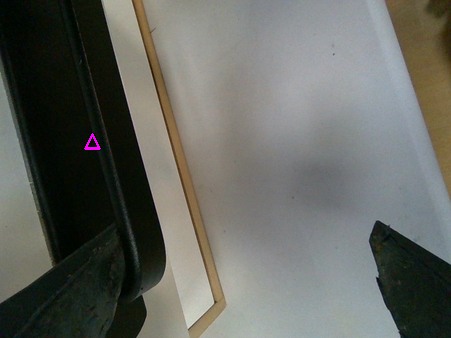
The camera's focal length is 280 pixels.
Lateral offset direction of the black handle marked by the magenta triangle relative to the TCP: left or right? left
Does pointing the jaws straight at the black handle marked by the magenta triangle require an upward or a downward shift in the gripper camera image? up
